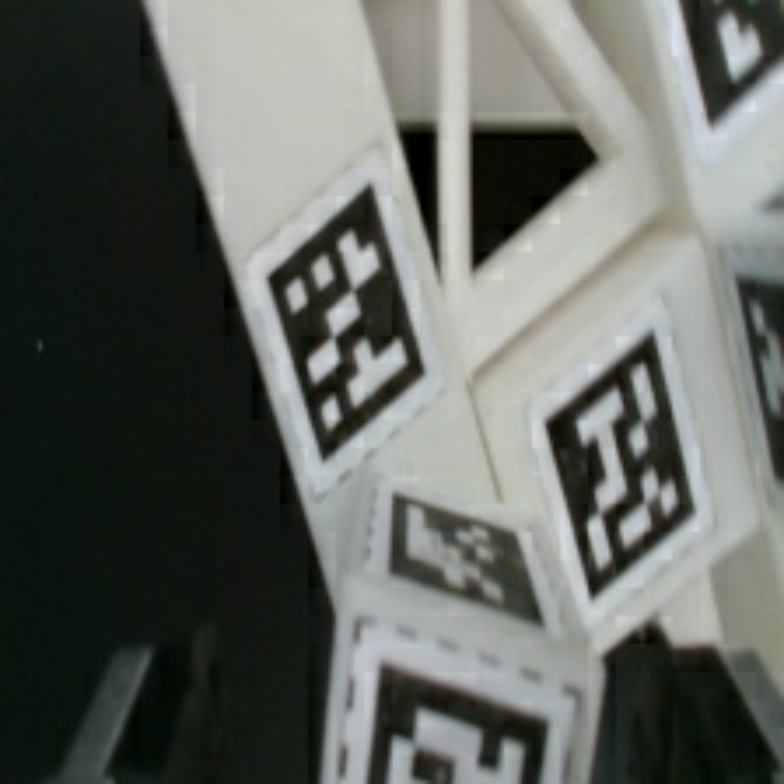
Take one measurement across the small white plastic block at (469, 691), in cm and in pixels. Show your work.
Actual size ≈ 3.1 cm
Opposite edges: (334, 679), (596, 704)
Apparent size = √((596 - 334)² + (704 - 679)²) = 263 px
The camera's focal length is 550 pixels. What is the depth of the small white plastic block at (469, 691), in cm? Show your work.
Distance from the camera = focal length · actual size / apparent size = 550 · 3.1 / 263 = 6.5 cm
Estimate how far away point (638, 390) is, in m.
0.098
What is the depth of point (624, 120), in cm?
10.0
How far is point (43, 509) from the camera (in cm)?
19.8
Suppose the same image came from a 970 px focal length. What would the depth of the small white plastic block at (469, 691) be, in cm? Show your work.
Distance from the camera = focal length · actual size / apparent size = 970 · 3.1 / 263 = 11.4 cm
